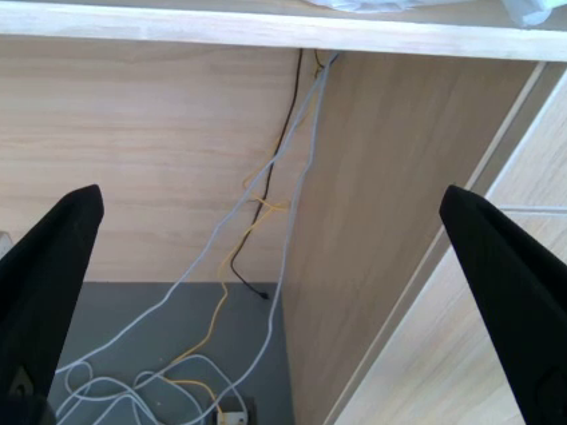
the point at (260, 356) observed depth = 41.8 in
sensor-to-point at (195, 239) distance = 41.7 in
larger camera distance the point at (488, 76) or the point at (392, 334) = the point at (392, 334)
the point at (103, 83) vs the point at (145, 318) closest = the point at (103, 83)
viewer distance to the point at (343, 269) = 27.6 in
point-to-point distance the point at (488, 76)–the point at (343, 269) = 15.6 in
